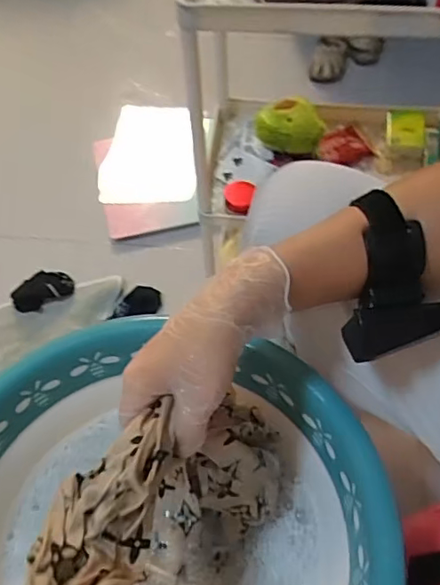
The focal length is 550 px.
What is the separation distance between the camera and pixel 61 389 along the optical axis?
496mm

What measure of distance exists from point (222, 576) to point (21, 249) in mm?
741

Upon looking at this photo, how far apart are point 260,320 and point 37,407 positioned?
0.258 m

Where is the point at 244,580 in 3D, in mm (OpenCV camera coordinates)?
(22, 251, 447)

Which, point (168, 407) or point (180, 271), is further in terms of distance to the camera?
point (180, 271)

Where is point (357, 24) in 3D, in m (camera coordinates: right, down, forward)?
(0.109, -0.209, 0.463)

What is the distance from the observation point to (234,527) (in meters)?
0.474

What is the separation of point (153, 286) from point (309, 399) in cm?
56.6

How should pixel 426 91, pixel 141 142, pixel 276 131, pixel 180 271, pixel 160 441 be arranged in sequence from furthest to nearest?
pixel 426 91, pixel 141 142, pixel 180 271, pixel 276 131, pixel 160 441

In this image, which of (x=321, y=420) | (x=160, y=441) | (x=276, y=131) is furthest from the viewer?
(x=276, y=131)

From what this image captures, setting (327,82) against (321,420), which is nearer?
(321,420)

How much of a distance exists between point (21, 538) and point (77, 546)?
0.224 metres

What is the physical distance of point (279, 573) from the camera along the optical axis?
1.464 feet

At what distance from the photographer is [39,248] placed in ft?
3.291

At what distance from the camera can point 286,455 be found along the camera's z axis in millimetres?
495

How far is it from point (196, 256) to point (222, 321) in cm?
67.5

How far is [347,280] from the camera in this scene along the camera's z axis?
1.145ft

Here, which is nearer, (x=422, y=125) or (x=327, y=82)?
(x=422, y=125)

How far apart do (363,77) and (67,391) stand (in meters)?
1.028

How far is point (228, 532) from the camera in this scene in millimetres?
474

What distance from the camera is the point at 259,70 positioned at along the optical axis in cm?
123.2

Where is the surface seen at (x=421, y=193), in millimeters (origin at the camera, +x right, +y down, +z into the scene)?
(130, -62, 363)

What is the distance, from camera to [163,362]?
1.107ft
